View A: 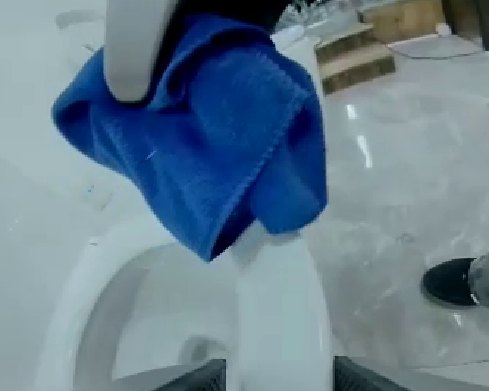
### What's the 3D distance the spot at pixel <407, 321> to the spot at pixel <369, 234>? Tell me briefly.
Just about 242 mm.

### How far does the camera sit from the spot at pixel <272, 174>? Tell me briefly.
116 mm or so.

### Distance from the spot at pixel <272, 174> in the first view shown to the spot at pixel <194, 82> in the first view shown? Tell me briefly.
About 60 mm.

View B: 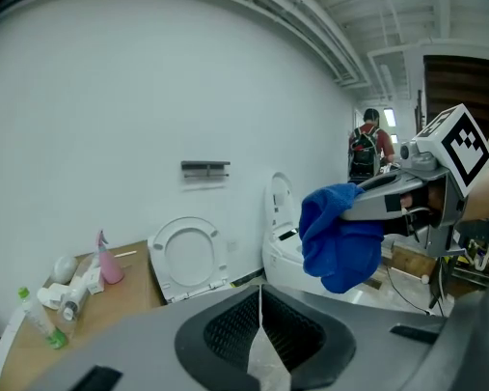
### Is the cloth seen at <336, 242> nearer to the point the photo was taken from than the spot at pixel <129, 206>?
yes

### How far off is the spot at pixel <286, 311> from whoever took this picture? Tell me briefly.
Roughly 64 mm from the viewpoint.

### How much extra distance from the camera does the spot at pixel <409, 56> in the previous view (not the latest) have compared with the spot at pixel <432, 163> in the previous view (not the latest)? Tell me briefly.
Estimated 495 mm.

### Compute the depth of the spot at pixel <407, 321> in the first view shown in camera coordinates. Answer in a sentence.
That's 329 mm.

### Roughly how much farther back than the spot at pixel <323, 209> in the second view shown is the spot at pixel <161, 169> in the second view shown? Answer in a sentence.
The gap is 686 mm.

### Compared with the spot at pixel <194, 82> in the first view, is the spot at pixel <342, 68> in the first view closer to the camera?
no

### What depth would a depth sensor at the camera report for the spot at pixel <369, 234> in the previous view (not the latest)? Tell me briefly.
515 mm or so.

